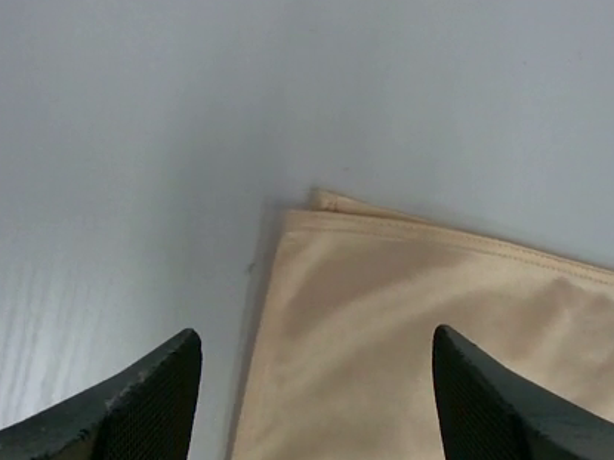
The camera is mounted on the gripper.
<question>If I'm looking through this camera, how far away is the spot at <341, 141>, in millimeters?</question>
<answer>Estimated at 241 mm.</answer>
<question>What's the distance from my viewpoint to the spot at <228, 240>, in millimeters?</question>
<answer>Looks like 227 mm.</answer>
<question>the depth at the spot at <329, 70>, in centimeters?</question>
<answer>Maybe 24.1 cm.</answer>
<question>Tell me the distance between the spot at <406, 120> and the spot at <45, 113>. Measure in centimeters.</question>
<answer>I get 14.2 cm.</answer>
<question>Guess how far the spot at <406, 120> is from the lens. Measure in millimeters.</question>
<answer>249 mm from the camera.</answer>
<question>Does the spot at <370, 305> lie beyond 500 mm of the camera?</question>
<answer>No</answer>
